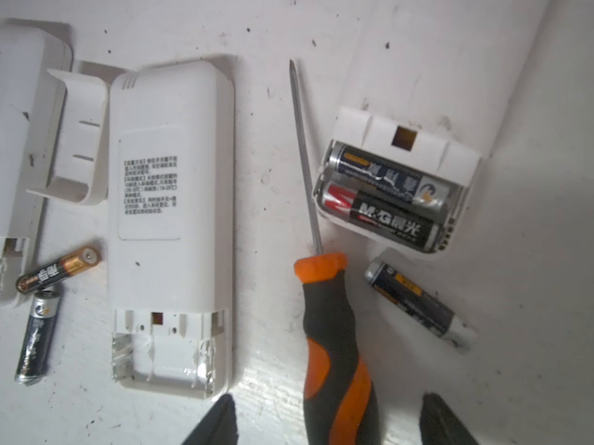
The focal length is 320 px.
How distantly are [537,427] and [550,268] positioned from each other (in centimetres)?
5.1

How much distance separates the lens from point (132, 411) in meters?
0.155

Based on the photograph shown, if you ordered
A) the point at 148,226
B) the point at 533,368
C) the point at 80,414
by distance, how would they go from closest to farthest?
the point at 533,368
the point at 148,226
the point at 80,414

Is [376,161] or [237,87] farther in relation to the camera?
[237,87]

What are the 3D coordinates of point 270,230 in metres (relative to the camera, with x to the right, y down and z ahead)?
(-0.010, 0.003, 0.133)

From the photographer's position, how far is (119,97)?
0.460 ft

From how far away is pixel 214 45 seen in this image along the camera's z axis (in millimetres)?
143

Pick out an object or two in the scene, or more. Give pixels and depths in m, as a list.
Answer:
- loose cover (80,148): 0.168 m
- screwdriver (340,381): 0.101 m

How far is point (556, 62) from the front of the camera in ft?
0.322

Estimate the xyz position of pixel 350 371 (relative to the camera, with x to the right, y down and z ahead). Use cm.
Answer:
(1.8, 4.6, 10.2)

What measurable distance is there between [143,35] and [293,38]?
0.074 metres

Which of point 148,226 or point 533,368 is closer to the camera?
point 533,368

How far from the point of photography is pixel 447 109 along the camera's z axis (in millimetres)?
96

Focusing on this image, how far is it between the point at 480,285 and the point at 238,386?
0.344ft

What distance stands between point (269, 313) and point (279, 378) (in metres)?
0.025

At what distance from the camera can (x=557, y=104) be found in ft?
0.320

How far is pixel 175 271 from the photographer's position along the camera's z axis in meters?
0.127

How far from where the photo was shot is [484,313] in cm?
10.4
